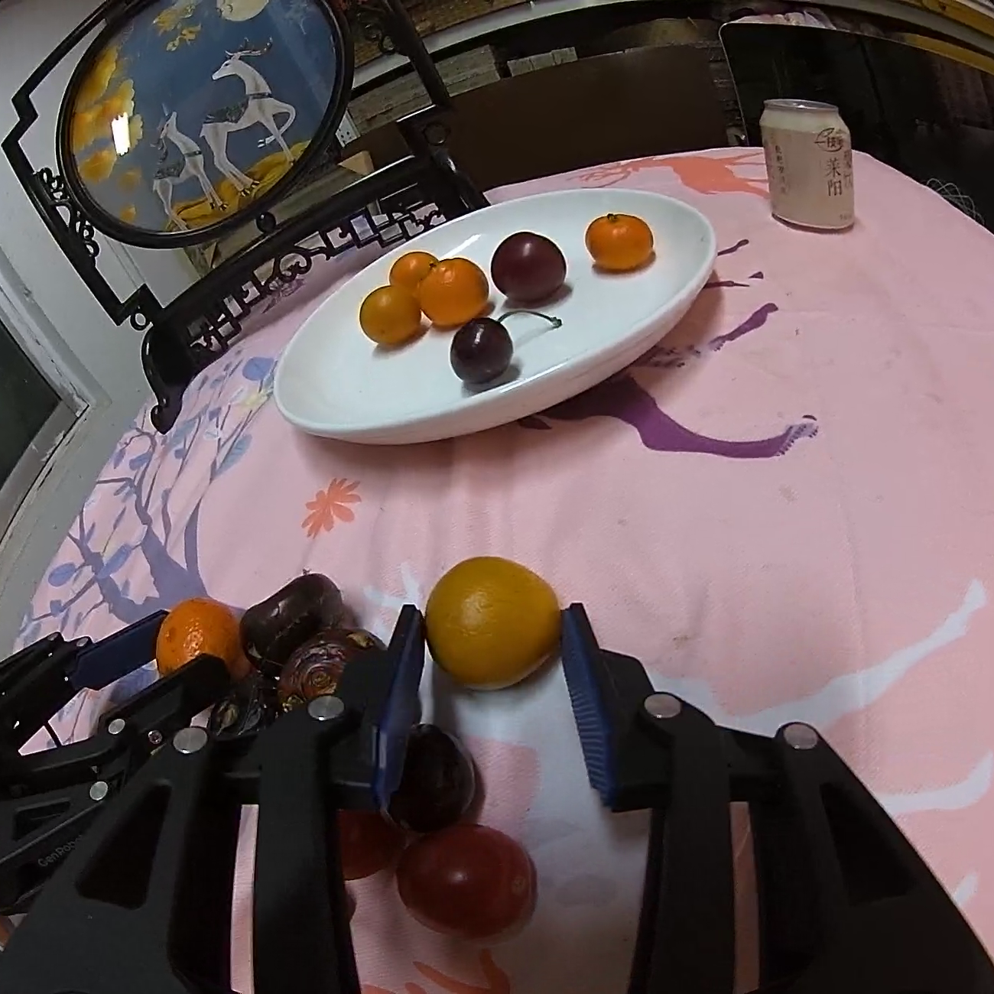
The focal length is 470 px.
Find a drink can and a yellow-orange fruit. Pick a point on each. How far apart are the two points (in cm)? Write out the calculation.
Drink can: at (808, 165), depth ≈ 18.9 cm
Yellow-orange fruit: at (492, 621), depth ≈ 11.4 cm
Offset in the image plane ≈ 31.1 cm
Depth offset = 18.9 - 11.4 = 7.5 cm
Total distance = sqrt(offset in the image plane^2 + depth offset^2) = sqrt(31.1^2 + 7.5^2) = 32.0 cm
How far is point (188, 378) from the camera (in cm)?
43.8
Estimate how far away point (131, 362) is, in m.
1.01
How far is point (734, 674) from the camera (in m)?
0.11
